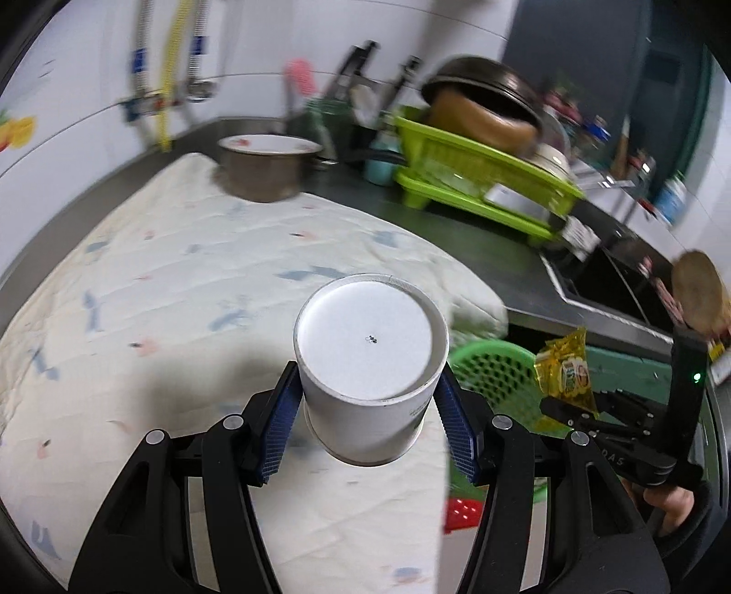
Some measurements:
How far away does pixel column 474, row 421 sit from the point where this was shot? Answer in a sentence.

The camera's distance to pixel column 474, row 421 comes out to 7.7 cm.

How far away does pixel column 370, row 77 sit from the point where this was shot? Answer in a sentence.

The camera's distance to pixel column 370, row 77 comes out to 59.2 cm.

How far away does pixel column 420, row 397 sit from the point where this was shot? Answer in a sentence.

The camera's distance to pixel column 420, row 397 comes out to 8.5 cm.

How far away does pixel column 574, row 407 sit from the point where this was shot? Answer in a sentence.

The camera's distance to pixel column 574, row 407 comes out to 17.4 cm.

